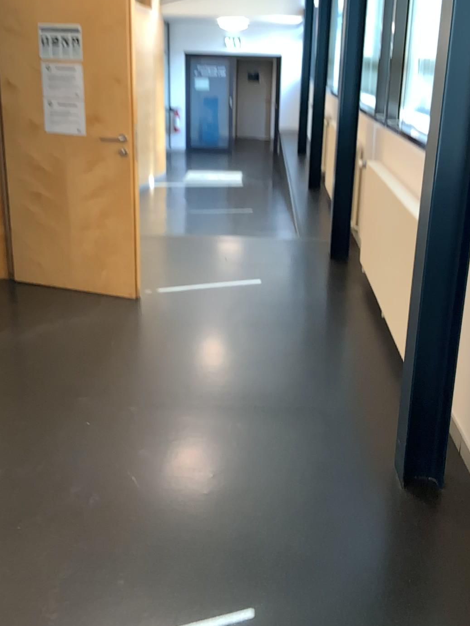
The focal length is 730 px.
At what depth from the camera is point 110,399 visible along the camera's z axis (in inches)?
134

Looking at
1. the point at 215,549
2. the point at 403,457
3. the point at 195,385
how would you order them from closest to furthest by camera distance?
the point at 215,549
the point at 403,457
the point at 195,385

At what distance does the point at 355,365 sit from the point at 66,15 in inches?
107

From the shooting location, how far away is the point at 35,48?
177 inches

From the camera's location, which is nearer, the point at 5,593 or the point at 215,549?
the point at 5,593

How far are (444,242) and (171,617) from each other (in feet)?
4.83

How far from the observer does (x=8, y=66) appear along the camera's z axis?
15.1 feet

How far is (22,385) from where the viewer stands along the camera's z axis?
3.52m

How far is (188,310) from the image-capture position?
4.56m

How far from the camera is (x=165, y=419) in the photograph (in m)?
3.24

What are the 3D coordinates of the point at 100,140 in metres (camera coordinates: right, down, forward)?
(-0.85, -1.08, 4.54)

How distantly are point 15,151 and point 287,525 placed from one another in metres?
3.30

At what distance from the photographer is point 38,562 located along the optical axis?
91.7 inches

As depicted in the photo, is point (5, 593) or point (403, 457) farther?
point (403, 457)

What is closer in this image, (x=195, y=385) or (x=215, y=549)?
(x=215, y=549)

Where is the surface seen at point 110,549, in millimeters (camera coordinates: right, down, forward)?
(-402, 763, 2404)

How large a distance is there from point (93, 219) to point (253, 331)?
135 cm

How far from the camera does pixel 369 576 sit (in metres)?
2.30

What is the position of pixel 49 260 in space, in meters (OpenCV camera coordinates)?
(-1.27, -0.36, 4.96)

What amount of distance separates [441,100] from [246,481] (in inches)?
61.1

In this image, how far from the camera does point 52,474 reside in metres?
2.81

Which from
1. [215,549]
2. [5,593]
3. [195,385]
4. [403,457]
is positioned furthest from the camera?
[195,385]

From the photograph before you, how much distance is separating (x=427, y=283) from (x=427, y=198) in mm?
300
